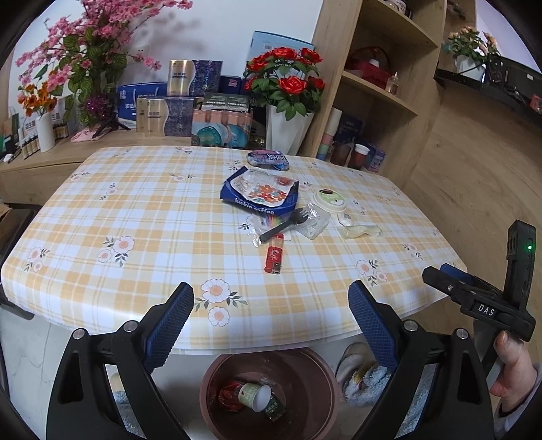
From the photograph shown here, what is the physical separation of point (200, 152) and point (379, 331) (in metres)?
0.632

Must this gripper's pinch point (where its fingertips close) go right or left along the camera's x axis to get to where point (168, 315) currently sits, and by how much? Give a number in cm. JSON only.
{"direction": "left", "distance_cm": 4.5}

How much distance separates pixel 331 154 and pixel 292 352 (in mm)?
804

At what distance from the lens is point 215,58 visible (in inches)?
27.66

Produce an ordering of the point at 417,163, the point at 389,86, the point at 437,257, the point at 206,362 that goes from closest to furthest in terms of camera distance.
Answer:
the point at 437,257
the point at 206,362
the point at 389,86
the point at 417,163

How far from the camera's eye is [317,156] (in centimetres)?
77.0

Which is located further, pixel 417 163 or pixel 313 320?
pixel 417 163

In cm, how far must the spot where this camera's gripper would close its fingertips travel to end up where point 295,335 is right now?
16.6

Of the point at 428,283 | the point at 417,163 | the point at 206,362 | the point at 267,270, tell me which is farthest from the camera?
the point at 417,163

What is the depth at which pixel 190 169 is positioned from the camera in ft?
1.632

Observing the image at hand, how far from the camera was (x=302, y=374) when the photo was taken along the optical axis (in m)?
0.410

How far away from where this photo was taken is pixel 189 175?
1.547 feet

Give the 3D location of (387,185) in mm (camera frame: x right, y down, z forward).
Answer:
(493, -166, 761)

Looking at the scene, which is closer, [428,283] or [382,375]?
[428,283]

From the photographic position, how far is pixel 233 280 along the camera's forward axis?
284mm

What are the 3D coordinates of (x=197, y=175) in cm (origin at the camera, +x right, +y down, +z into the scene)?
(-17.3, -11.9, 47.6)

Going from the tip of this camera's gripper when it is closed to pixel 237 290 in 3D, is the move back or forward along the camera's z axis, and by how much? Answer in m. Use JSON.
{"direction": "forward", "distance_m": 0.142}

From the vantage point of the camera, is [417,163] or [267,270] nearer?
[267,270]

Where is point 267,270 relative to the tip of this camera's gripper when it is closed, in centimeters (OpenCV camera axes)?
(-0.3, 3.4, 17.6)

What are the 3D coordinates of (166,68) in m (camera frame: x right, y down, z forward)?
(-0.485, -0.735, 0.681)

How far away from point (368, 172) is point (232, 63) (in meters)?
0.817

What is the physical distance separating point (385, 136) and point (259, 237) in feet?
2.927

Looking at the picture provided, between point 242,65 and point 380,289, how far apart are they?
100.1 centimetres

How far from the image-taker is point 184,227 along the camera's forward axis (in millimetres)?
339

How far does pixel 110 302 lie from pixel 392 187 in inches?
37.69

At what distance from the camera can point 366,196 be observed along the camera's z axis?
607 millimetres

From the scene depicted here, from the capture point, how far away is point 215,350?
22.1 centimetres
